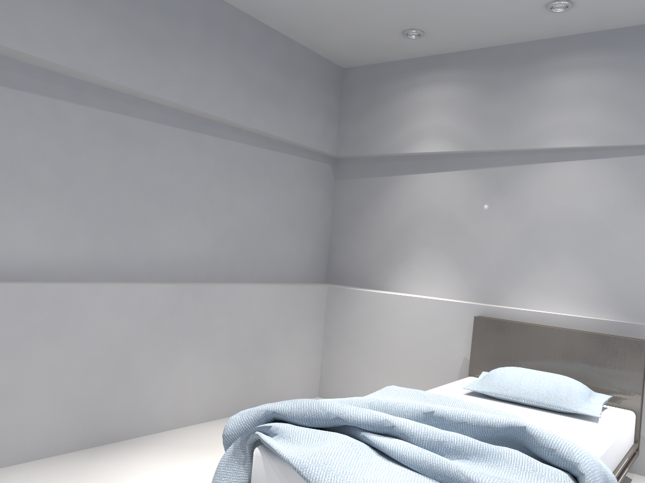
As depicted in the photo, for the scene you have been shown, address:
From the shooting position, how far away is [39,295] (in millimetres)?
2808

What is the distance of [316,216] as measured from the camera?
186 inches

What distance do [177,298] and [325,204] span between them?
5.84 ft

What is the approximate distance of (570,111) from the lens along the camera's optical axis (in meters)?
3.68

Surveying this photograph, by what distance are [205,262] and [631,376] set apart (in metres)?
2.71

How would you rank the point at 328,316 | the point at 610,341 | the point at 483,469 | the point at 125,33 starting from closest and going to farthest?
the point at 483,469 → the point at 125,33 → the point at 610,341 → the point at 328,316

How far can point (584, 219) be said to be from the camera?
3641mm

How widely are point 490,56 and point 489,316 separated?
1.86 meters

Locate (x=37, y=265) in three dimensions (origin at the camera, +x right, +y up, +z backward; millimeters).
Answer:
(-1478, -126, -2896)

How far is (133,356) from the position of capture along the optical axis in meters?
3.23

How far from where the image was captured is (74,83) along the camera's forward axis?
2998 millimetres

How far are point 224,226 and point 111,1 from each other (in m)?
1.56

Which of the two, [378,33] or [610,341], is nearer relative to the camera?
[610,341]

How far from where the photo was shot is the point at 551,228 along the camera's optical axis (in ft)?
12.3

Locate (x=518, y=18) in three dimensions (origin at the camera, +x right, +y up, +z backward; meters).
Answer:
(1.24, 1.41, -3.53)

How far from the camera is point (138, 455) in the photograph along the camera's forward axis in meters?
3.01

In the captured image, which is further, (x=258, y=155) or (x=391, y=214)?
(x=391, y=214)

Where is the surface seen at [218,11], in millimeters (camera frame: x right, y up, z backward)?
(-670, 1479, -3589)

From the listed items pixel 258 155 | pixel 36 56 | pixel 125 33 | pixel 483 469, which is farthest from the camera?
pixel 258 155

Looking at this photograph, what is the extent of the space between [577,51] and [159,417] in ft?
11.6

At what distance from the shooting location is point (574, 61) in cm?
369

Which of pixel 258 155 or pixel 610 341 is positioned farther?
pixel 258 155

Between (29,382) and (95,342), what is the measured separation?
0.37 m
